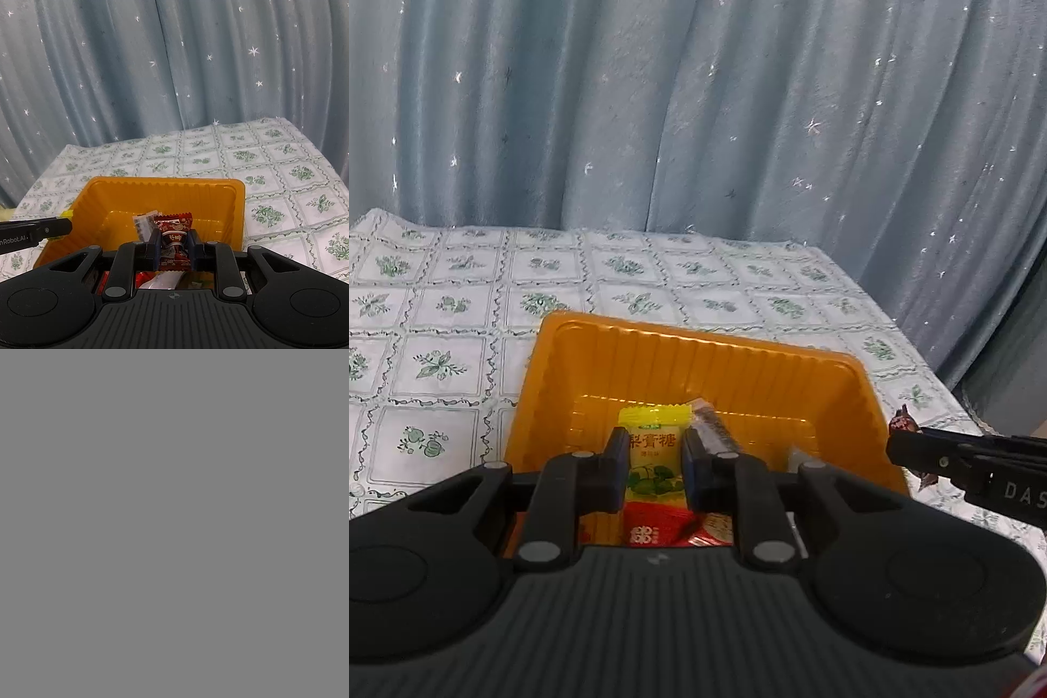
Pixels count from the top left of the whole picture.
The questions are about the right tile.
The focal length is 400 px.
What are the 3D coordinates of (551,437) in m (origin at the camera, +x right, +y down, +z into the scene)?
(-0.097, 0.060, 0.251)

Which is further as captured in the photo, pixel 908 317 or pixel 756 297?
pixel 908 317

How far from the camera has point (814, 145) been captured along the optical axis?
23.23 inches

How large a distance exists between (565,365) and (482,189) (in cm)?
40.4

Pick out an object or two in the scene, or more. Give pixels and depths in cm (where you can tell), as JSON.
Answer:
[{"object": "yellow candy packet", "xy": [652, 456], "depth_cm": 14.7}, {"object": "grey packet", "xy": [713, 429]}, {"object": "orange tray", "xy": [699, 349], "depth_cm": 31.2}, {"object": "green floral checked cloth", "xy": [399, 375], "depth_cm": 27.4}]

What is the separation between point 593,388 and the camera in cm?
31.7

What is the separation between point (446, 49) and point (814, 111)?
56.2 cm

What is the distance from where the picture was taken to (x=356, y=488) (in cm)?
19.3

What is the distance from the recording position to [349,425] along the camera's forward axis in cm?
22.2

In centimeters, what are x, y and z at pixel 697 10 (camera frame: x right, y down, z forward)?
(1.4, -44.8, 39.4)

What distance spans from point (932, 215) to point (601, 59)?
0.737 meters

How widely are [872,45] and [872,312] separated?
445 millimetres

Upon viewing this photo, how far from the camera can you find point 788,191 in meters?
0.646

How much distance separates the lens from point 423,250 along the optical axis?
1.363 feet

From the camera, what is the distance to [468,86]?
0.385 metres

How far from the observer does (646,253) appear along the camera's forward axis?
0.538m

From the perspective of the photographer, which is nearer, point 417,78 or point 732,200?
point 417,78

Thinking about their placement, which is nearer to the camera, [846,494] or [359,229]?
[846,494]
